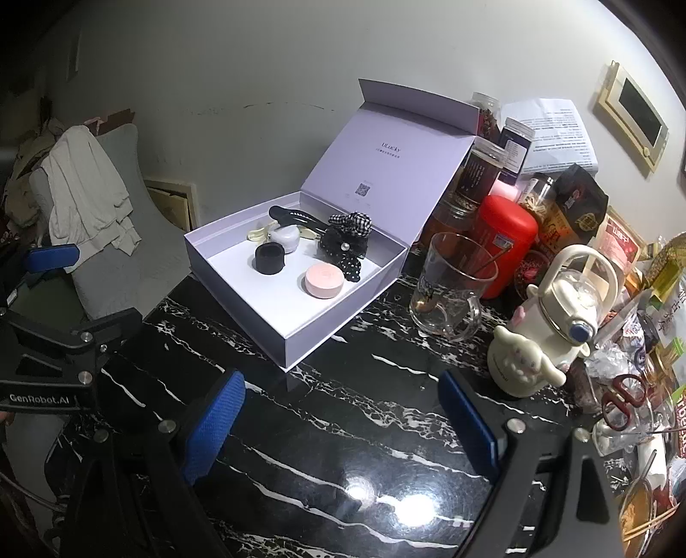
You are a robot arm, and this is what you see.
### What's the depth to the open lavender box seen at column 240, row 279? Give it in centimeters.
Depth: 34.8 centimeters.

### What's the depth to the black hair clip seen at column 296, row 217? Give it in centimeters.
Depth: 39.0 centimeters.

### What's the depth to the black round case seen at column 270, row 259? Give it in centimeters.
Depth: 34.7 centimeters.

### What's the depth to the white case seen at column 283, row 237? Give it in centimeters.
Depth: 37.3 centimeters.

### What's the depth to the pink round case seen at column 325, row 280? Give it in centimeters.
Depth: 33.9 centimeters.

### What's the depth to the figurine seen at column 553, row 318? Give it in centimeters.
Depth: 20.1 centimeters.

